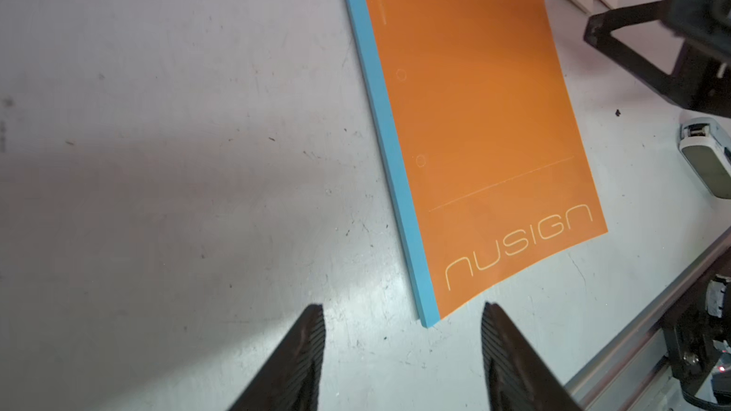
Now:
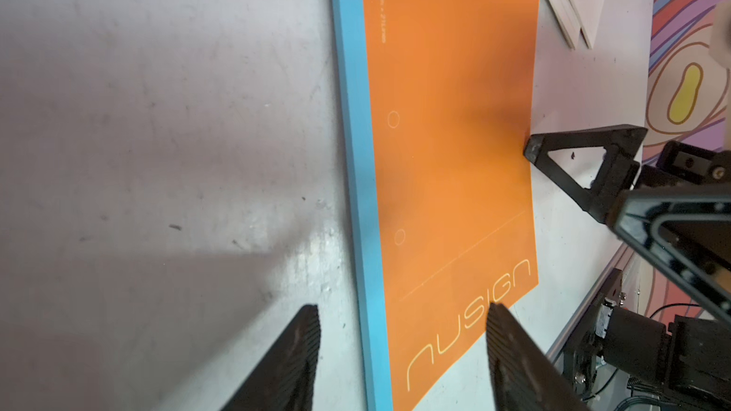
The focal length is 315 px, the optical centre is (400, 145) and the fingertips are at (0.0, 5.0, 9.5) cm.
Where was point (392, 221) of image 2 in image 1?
[412, 149]
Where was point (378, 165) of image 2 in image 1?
[394, 106]
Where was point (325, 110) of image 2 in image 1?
[353, 72]
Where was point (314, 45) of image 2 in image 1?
[341, 33]
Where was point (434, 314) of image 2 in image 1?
[468, 234]
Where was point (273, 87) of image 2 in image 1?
[318, 60]
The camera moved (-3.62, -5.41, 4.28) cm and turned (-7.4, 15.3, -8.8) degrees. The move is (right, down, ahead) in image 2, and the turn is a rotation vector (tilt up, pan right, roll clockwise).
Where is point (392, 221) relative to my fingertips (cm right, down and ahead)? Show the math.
Same point in image 1: (412, 149)
Lens distortion: small
Corrected for the turn = (412, 149) rotated by (7.4, -15.3, 8.8) degrees = (329, 103)
Shift in y = 103 - 221 = -118 px
Pixels from centre = 103 - 145 = -42 px
Depth = (focal length · move down - pixels from centre · move ahead) / shift = (315 · (-5.41) - (-42) · 4.28) / (-118) = (-1704.15 - (-179.76)) / (-118) = -1524.39 / (-118) = 12.9 cm
Right of the camera ≈ -0.3 cm
Down from the camera ≈ 2.9 cm
From the fingertips = (right, down, depth) - fingertips = (-0.3, 2.9, 12.9) - (0.0, 5.0, 9.5) = (-0.3, -2.1, 3.4) cm
If I closed now, would that point be between the fingertips? no
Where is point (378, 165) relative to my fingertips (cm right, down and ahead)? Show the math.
Same point in image 1: (394, 106)
Lens distortion: small
Corrected for the turn = (394, 106) rotated by (7.4, -15.3, 8.8) degrees = (316, 54)
Shift in y = 54 - 165 = -111 px
Pixels from centre = 54 - 145 = -91 px
Depth = (focal length · move down - pixels from centre · move ahead) / shift = (315 · (-5.41) - (-91) · 4.28) / (-111) = (-1704.15 - (-389.48)) / (-111) = -1314.67 / (-111) = 11.8 cm
Right of the camera = (x - centre x) · depth / focal length = (378 - 400) · 11.8 / 315 = -0.8 cm
Down from the camera = (y - centre y) · depth / focal length = (165 - 145) · 11.8 / 315 = 0.7 cm
From the fingertips = (right, down, depth) - fingertips = (-0.8, 0.7, 11.8) - (0.0, 5.0, 9.5) = (-0.8, -4.3, 2.3) cm
If I closed now, would that point be between the fingertips? no
